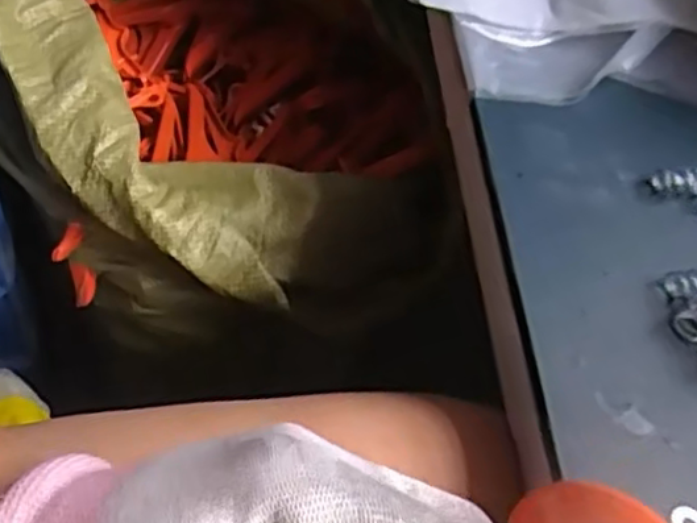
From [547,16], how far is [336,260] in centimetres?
20.3

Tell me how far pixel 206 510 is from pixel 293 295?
352 millimetres

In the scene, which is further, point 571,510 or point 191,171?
point 191,171

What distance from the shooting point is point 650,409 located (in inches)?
14.63

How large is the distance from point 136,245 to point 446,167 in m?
0.223

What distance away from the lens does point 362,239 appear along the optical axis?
555mm

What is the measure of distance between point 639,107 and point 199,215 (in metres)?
0.257

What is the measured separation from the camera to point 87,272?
22.24 inches

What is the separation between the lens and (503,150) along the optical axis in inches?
16.51

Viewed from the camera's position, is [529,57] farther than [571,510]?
Yes

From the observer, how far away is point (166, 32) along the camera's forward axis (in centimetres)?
72.4

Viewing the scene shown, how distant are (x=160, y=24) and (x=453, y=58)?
36.3 cm

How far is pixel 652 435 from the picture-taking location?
36.5cm

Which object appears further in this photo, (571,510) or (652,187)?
(652,187)

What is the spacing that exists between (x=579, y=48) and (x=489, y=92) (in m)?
0.063

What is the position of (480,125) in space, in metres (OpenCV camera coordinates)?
(0.066, -0.073, 0.430)

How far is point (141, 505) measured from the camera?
0.200 meters

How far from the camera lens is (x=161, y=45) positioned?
0.733 metres

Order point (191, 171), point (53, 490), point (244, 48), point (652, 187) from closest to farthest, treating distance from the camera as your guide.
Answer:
point (53, 490)
point (652, 187)
point (191, 171)
point (244, 48)

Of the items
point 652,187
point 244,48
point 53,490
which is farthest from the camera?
point 244,48

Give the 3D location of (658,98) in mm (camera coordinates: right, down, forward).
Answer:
(157, -90, 450)

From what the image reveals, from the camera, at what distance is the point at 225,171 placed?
1.784 ft

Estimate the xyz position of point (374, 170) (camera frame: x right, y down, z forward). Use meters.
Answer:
(0.016, -0.065, 0.554)
